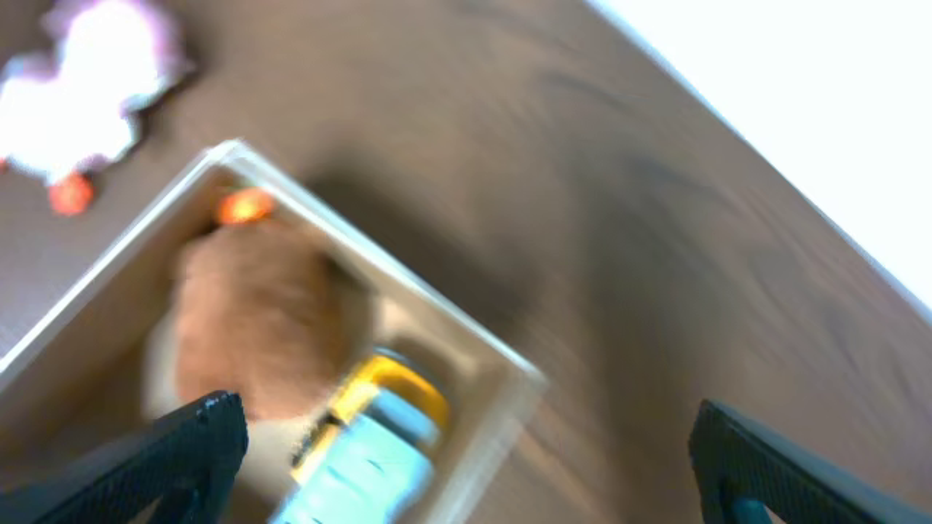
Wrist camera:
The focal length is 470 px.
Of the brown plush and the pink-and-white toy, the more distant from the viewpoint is the pink-and-white toy.
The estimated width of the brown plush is 0.08 m.
